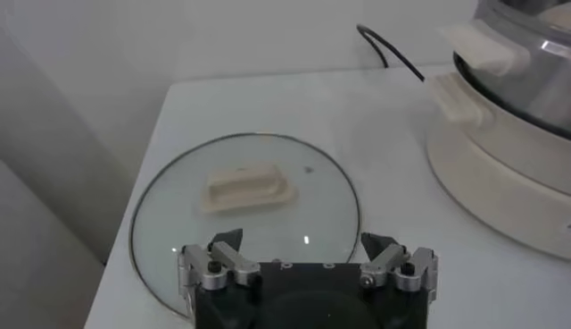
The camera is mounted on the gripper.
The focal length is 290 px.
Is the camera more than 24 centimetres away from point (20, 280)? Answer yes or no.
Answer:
yes
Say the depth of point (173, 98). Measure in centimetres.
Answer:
54.5 centimetres
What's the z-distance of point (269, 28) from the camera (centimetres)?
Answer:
54.1 centimetres
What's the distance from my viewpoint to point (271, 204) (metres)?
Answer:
0.365 metres
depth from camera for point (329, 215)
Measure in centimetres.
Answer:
35.6 centimetres
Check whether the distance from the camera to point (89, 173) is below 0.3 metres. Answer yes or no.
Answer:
no
